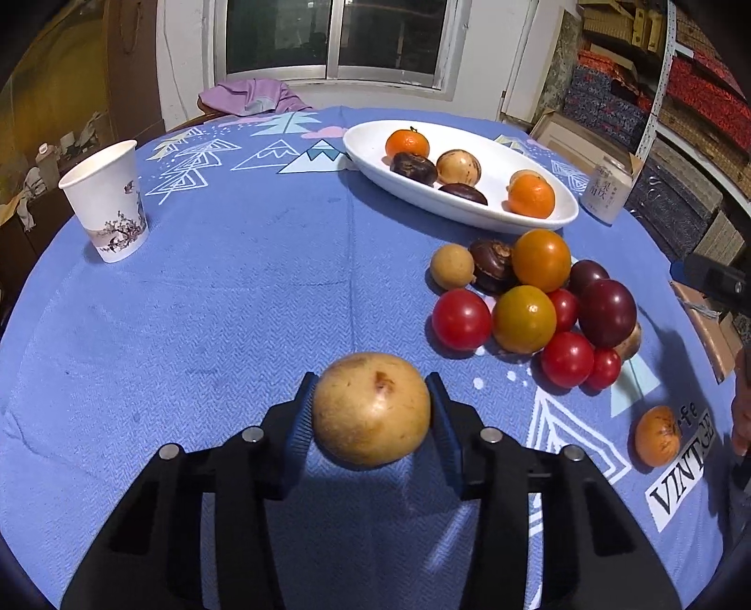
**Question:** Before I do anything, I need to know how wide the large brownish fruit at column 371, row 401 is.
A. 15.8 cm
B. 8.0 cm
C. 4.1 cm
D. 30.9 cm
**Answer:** C.

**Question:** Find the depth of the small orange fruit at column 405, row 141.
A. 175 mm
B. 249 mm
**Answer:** B.

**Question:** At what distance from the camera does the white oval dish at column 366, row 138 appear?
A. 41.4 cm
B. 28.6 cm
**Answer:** B.

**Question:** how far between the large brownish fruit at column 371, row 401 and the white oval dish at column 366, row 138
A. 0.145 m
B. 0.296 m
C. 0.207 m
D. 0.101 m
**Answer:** B.

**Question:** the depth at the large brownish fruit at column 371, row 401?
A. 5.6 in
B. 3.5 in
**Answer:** B.

